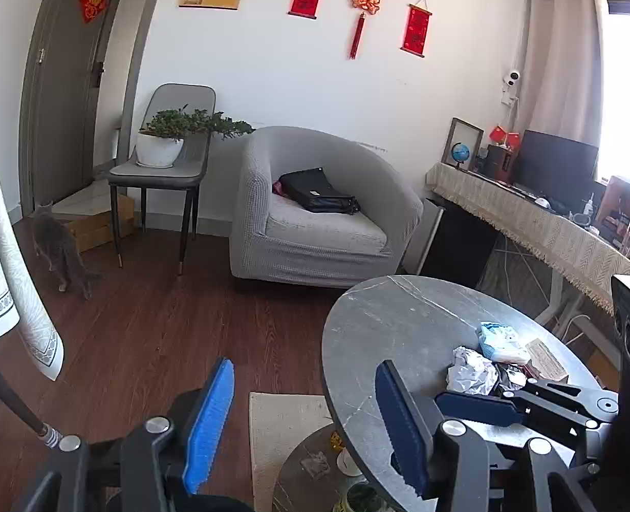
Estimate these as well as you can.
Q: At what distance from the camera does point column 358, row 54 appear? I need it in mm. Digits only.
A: 1422
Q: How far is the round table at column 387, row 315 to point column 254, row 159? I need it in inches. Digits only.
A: 32.2
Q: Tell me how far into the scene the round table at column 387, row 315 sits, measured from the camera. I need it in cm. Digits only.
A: 38.8
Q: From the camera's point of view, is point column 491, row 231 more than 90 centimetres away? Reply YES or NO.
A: YES
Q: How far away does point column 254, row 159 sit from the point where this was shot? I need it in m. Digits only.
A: 1.033
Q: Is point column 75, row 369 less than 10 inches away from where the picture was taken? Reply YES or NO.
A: NO
